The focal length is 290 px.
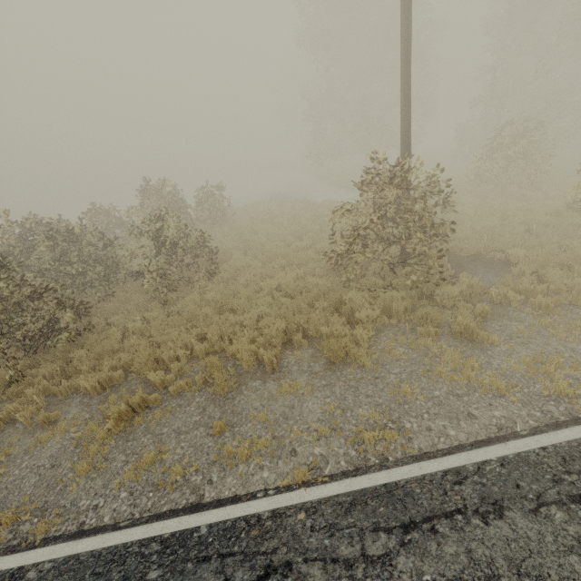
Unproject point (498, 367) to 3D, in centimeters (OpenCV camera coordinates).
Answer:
(389, 143, 542)

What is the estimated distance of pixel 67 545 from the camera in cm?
386

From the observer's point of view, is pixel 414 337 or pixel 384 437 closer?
pixel 384 437

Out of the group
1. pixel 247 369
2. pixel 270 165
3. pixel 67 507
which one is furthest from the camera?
pixel 270 165

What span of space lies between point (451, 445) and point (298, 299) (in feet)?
15.8

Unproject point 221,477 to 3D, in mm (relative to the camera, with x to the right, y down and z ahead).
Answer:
(-1066, 2865, 4461)

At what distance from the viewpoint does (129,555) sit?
11.9 feet

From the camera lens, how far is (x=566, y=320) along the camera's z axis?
6.19 m

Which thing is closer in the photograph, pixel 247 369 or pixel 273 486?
pixel 273 486

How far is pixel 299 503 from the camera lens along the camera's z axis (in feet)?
12.5

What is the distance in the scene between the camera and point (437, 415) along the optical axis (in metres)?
4.77

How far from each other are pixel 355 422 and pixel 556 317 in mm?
5198

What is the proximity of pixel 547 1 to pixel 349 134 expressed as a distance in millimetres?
17598

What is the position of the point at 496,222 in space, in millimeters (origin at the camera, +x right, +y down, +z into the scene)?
(7930, -2608, 11203)

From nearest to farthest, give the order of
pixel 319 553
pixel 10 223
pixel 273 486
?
pixel 319 553 → pixel 273 486 → pixel 10 223

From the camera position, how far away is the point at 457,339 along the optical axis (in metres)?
6.26

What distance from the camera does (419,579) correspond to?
2.97 metres

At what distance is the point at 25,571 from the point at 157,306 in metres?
6.50

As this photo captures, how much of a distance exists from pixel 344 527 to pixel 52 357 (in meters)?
8.40

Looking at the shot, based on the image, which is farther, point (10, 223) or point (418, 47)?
point (418, 47)

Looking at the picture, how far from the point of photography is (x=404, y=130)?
25.4ft

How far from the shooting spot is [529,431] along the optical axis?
13.8ft
